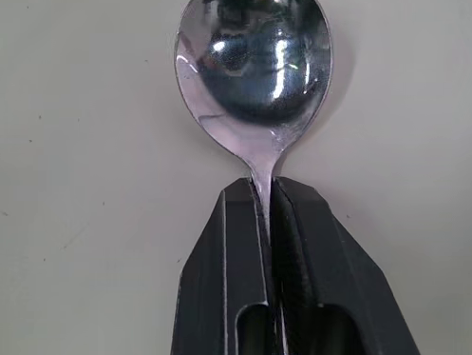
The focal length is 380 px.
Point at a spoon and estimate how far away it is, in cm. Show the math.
Pixel: (254, 61)
Edges: (175, 66), (312, 120)
Apparent span = √((312 − 175)² + (120 − 66)²) = 147 px
Actual span ≈ 4.0 cm
Depth = focal length × actual span ÷ apparent span = 380 × 4.0 ÷ 147 = 10.3 cm
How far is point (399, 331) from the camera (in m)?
0.057
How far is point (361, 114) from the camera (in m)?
0.106
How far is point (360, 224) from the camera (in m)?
0.096
